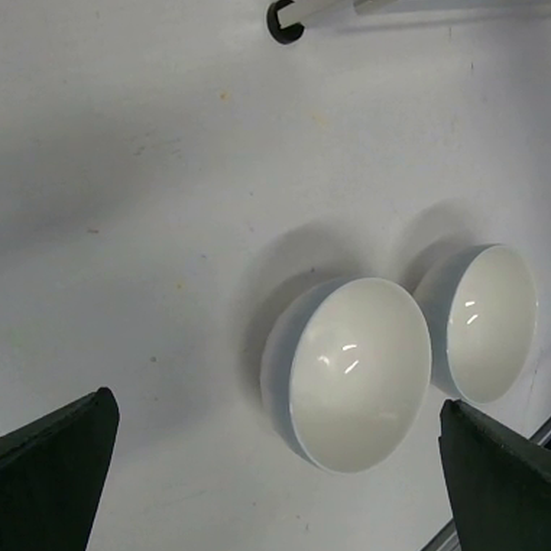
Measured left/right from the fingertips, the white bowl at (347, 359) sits 1.5 inches right.
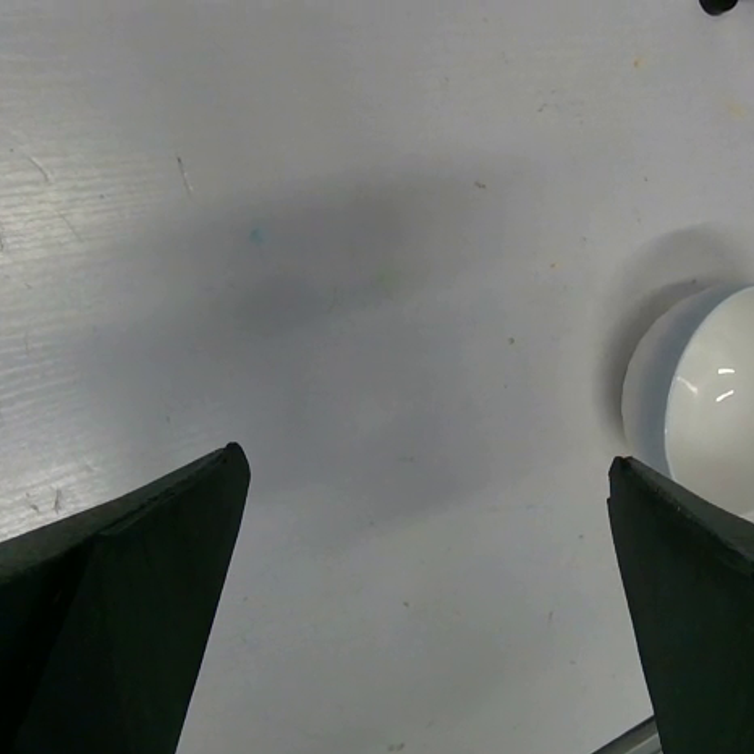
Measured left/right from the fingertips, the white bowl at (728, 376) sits 6.3 inches right.
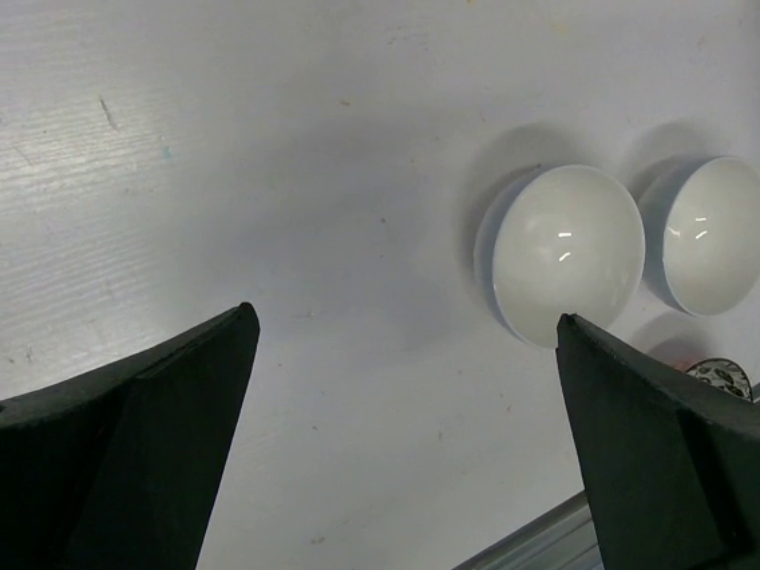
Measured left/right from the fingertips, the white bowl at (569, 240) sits 4.1 inches right.
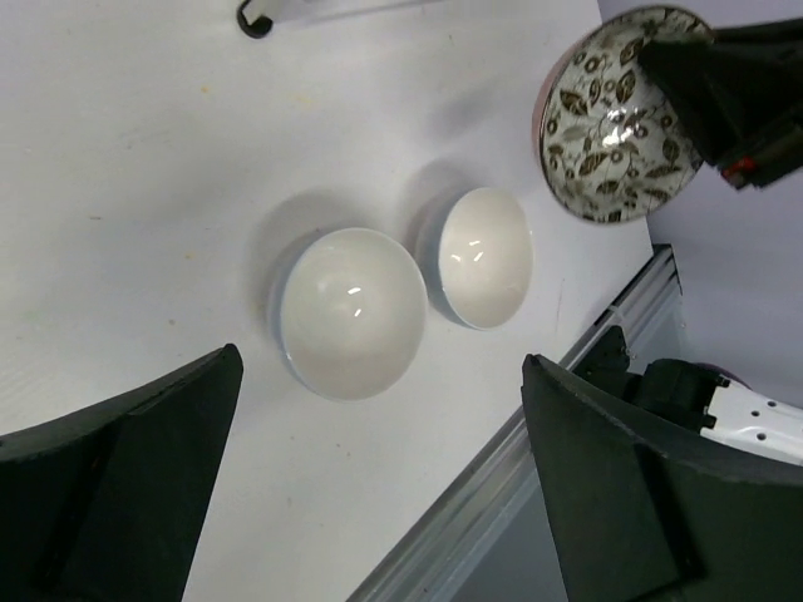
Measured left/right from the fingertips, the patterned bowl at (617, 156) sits 5.7 inches right.
